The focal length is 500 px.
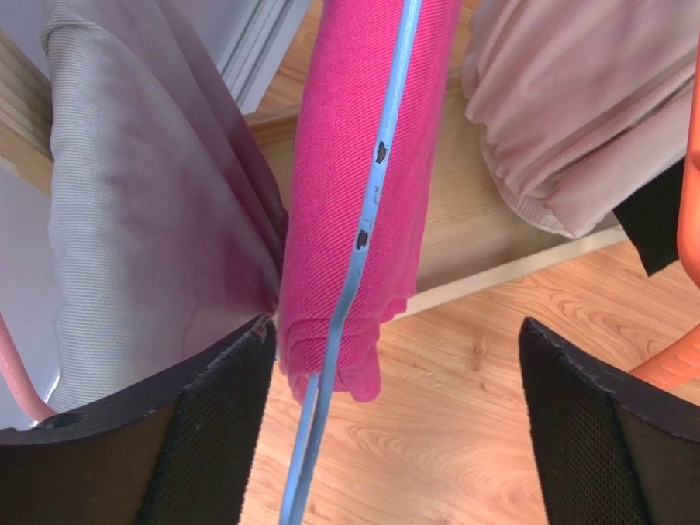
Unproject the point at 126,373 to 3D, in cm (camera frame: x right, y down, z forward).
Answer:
(-7.7, 3.8, 18.2)

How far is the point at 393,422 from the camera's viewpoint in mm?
510

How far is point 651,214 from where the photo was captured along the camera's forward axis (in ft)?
1.279

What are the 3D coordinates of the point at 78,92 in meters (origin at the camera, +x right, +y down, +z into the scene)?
(-0.096, -0.060, 0.188)

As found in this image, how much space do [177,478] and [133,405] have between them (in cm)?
1.4

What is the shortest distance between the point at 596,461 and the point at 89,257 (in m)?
0.166

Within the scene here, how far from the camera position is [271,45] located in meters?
0.600

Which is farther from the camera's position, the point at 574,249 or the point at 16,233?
the point at 574,249

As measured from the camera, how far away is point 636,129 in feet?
0.988

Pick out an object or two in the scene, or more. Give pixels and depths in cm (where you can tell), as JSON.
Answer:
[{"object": "grey cloth", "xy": [141, 198], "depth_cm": 20.0}, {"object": "pink trousers", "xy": [362, 176]}]

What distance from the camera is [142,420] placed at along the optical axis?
0.256ft

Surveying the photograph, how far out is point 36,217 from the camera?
40.8 cm

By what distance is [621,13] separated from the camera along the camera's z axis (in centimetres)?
27.7

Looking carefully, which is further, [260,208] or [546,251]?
[546,251]

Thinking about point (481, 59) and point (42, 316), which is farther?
point (42, 316)

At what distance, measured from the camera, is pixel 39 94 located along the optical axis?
0.634ft

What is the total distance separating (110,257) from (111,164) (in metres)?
0.035

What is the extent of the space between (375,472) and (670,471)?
47.4 centimetres
